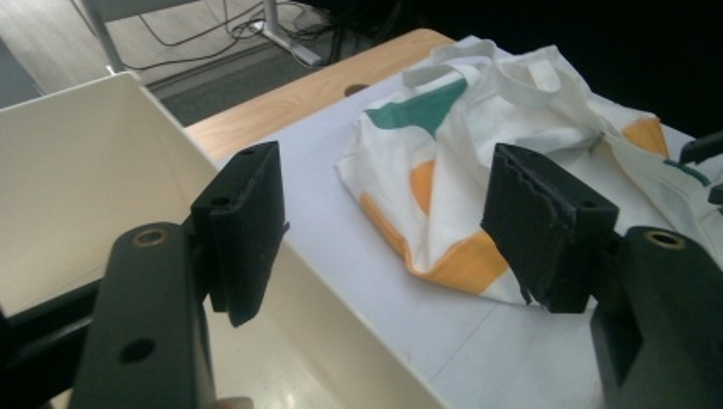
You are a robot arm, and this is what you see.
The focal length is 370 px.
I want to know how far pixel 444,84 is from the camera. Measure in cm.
42.0 cm
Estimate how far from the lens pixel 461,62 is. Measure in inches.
18.6 in
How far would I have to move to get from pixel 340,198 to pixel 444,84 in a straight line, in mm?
181 mm
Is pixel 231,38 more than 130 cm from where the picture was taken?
Yes
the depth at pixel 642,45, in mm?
912 mm
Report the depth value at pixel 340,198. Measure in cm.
37.3 cm
